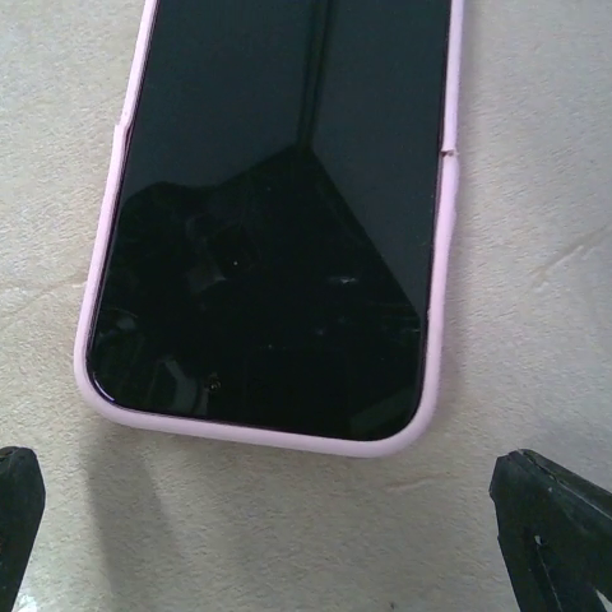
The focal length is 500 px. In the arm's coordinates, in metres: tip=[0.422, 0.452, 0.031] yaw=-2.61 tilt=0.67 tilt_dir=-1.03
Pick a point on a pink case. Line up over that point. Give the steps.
Pink case: at (139, 420)
Spot straight below the gripper: (266, 469)
Offset right in the picture ≈ -0.026 m
Offset up in the picture ≈ 0.011 m
Picture right, in the arm's axes = (cos(yaw), sin(yaw)) = (cos(-2.61), sin(-2.61)) = (-0.862, -0.507)
Picture up, in the arm's axes = (-sin(yaw), cos(yaw)) = (0.507, -0.862)
Move = offset right × picture right + offset up × picture up = -0.026 × (-0.862, -0.507) + 0.011 × (0.507, -0.862) = (0.028, 0.004) m
Target = tip + move = (0.422, 0.452) + (0.028, 0.004) = (0.450, 0.456) m
Length of the move = √(0.028² + 0.004²) = 0.028 m
Lined up before moving (within 0.02 m)? 0.028 ≥ 0.02, so no
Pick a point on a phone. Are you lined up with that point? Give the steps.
Phone: at (264, 305)
Spot straight below the gripper: (266, 469)
Offset right in the picture ≈ -0.001 m
Offset up in the picture ≈ 0.034 m
Picture right, in the arm's axes = (cos(yaw), sin(yaw)) = (cos(-2.61), sin(-2.61)) = (-0.862, -0.507)
Picture up, in the arm's axes = (-sin(yaw), cos(yaw)) = (0.507, -0.862)
Move = offset right × picture right + offset up × picture up = -0.001 × (-0.862, -0.507) + 0.034 × (0.507, -0.862) = (0.018, -0.029) m
Target = tip + move = (0.422, 0.452) + (0.018, -0.029) = (0.440, 0.423) m
Length of the move = √(0.018² + (-0.029)²) = 0.034 m
Lined up (within 0.02 m)? 0.034 ≥ 0.02, so no
